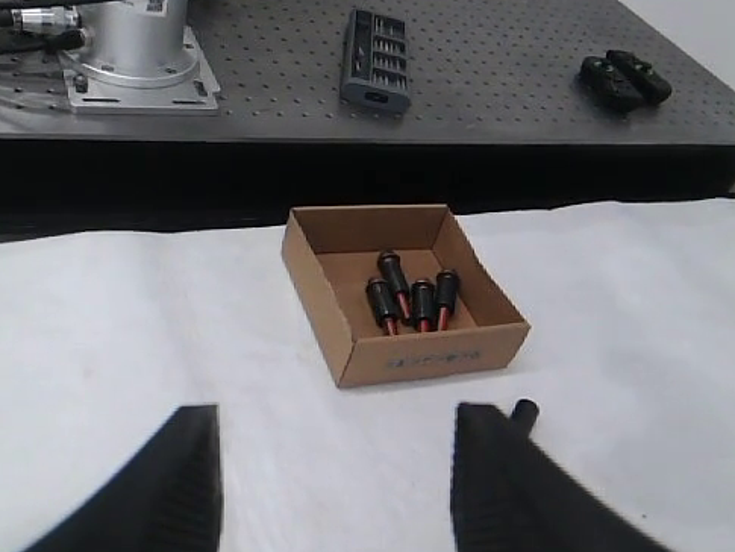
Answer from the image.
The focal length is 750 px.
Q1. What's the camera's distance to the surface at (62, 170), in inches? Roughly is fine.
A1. 24 inches

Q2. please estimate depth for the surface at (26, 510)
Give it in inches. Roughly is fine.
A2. 16 inches

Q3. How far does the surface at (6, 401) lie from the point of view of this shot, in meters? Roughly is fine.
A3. 0.46 meters

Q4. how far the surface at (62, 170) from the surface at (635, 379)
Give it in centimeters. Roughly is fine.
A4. 50 centimeters

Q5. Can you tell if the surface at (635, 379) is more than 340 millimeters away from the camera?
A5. yes

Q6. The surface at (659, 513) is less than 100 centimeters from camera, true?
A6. yes

